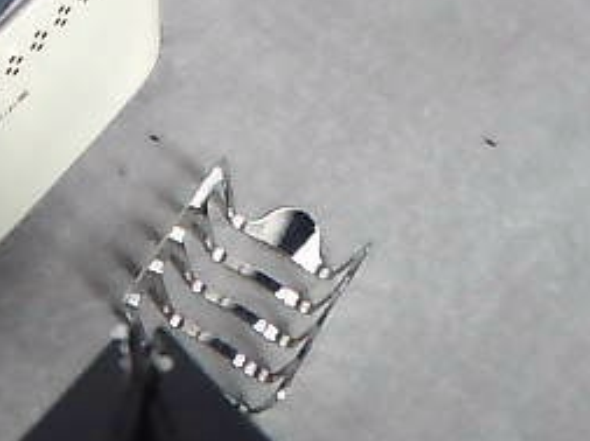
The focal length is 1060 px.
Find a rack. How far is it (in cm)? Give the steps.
Location: (241, 292)
Edge pixels: (159, 244), (317, 336)
Span in the image = √((317 - 159)² + (336 - 244)²) = 183 px
Actual span ≈ 8.4 cm
Distance from the camera = focal length × actual span / span in the image = 1060 × 8.4 / 183 = 48.7 cm
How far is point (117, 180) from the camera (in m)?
0.523
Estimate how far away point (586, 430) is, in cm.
46.8
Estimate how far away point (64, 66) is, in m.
0.421
